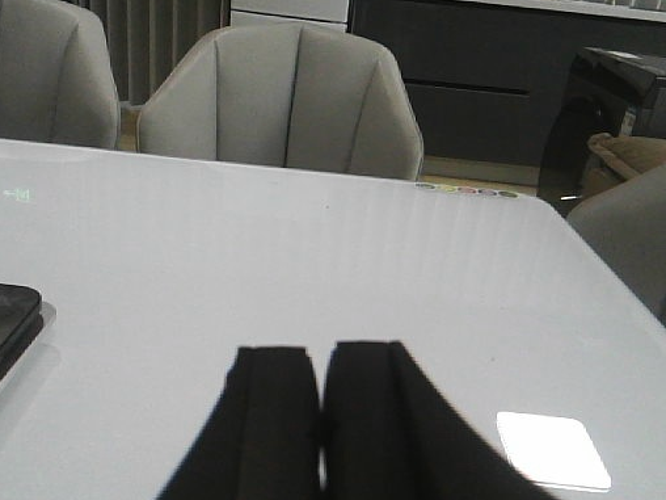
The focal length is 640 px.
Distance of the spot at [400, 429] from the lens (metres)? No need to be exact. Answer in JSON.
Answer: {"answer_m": 0.10}
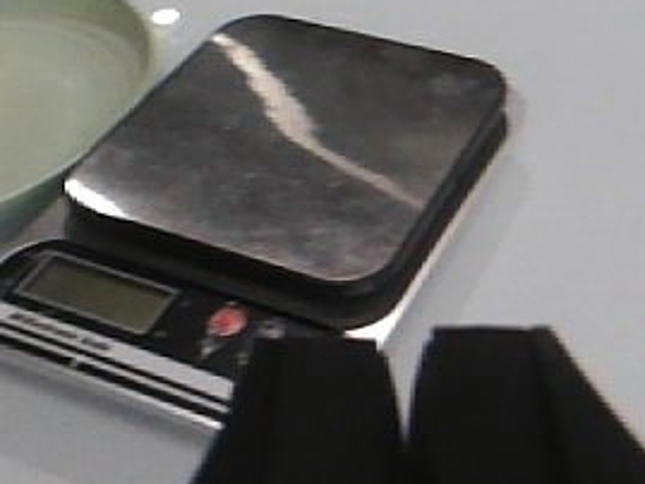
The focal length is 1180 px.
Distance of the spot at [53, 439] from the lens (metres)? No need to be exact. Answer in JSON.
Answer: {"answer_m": 0.41}
